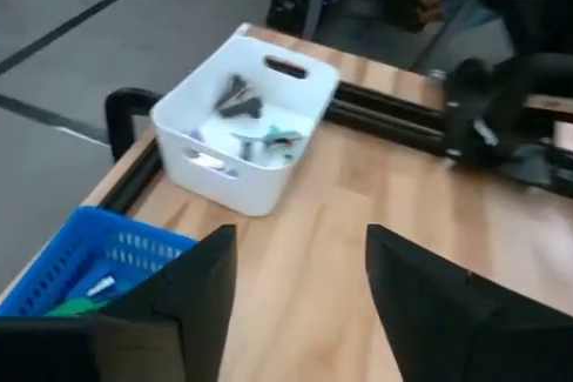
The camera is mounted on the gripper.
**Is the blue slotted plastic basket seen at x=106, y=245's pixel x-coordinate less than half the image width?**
yes

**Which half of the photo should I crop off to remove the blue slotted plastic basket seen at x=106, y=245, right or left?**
left

